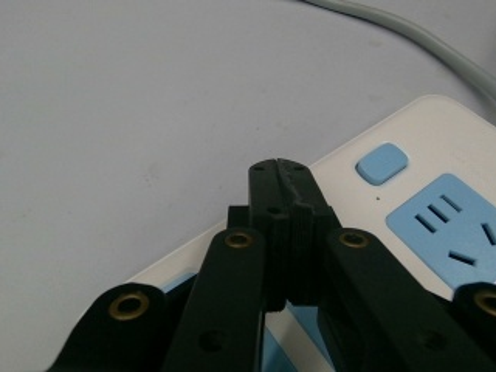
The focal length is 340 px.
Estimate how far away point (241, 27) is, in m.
0.21
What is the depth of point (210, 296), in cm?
5.7
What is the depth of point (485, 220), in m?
0.10
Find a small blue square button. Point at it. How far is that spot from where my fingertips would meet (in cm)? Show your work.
Where the fingertips would meet: pixel (283, 205), depth ≈ 11.2 cm
Small blue square button: pixel (383, 161), depth ≈ 11.7 cm
Forward = object depth − fingertip depth = 11.7 − 11.2 = 0.5 cm
Right of the fingertips ≈ 3.5 cm
Down from the fingertips ≈ -1.5 cm
Total distance = √(forward² + right² + down²) = √(0.5² + 3.5² + (-1.5)²) = 3.8 cm
